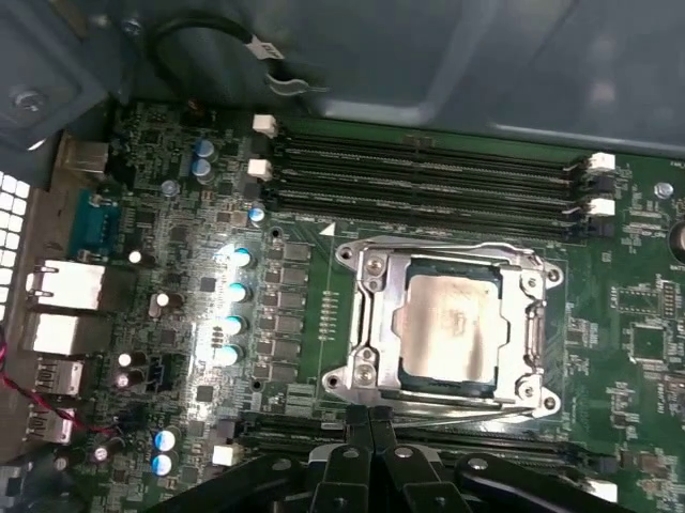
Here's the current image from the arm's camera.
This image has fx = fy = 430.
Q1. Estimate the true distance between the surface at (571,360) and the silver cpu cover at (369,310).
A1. 3.6 inches.

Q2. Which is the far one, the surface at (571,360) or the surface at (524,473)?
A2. The surface at (571,360).

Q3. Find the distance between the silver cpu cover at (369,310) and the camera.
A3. 7.1 inches.

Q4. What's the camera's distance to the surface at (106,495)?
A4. 6.7 inches.

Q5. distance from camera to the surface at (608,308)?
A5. 7.5 inches.

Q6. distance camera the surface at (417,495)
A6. 3.6 inches.

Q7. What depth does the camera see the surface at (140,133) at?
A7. 7.6 inches.

